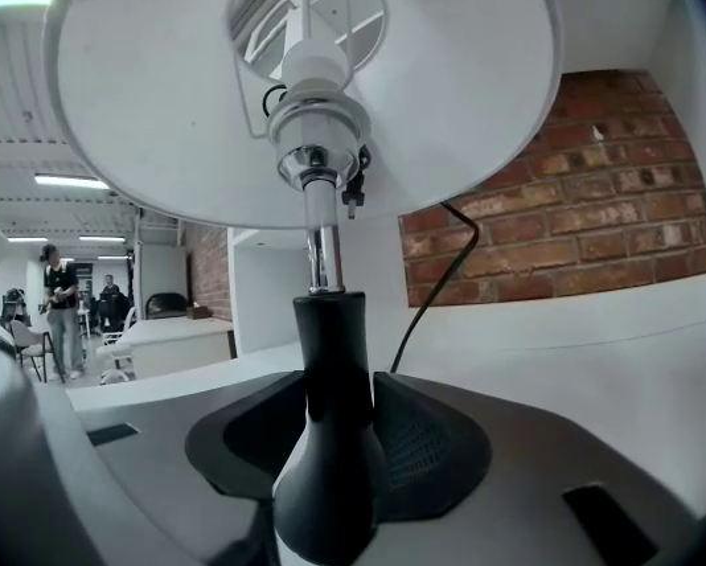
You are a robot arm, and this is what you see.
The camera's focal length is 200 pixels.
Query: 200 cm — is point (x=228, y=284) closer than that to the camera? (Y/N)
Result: Y
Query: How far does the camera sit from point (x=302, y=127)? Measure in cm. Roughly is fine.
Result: 8 cm
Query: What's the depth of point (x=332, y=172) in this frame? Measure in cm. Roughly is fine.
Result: 9 cm
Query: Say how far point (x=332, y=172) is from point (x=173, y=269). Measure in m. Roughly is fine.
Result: 2.52 m
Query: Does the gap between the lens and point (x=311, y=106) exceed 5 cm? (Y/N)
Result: Y
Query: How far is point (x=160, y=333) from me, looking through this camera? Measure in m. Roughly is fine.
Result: 0.74 m
